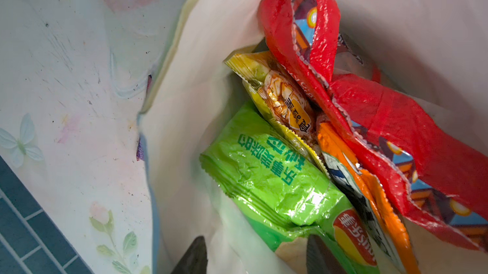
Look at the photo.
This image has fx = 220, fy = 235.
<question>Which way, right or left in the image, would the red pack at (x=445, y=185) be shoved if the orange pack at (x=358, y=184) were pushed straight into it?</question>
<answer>right</answer>
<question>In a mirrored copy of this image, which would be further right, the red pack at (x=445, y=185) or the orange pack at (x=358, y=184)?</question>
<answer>the orange pack</answer>
